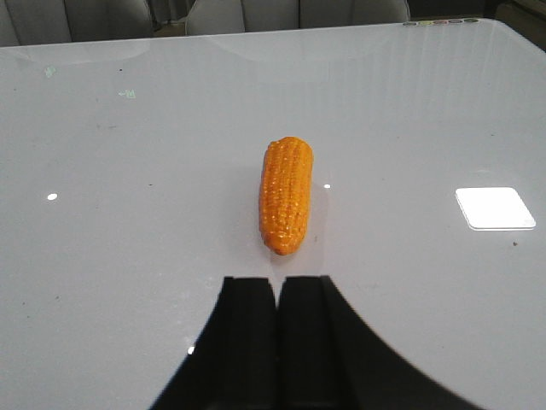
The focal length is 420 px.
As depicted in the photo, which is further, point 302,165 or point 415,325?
point 302,165

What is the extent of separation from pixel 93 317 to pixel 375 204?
0.813 feet

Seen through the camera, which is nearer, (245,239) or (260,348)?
(260,348)

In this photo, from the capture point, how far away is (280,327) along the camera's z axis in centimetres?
9.2

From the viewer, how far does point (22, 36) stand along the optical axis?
110.7 centimetres

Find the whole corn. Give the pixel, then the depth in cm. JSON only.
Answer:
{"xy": [286, 195], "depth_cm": 33.1}

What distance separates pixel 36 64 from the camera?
77.4 cm

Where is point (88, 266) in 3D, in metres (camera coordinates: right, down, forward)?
(-0.146, 0.057, 0.340)

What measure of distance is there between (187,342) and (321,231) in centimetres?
14.2

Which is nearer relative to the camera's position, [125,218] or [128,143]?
[125,218]

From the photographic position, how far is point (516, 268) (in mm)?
311

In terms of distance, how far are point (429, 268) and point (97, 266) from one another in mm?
259

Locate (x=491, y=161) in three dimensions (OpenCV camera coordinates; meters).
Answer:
(0.222, -0.033, 0.424)

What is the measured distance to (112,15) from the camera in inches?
41.82

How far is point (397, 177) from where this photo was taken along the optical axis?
1.357ft

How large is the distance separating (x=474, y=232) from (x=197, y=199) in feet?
0.805

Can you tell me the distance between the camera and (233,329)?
88mm

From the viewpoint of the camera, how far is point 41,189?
0.436 m
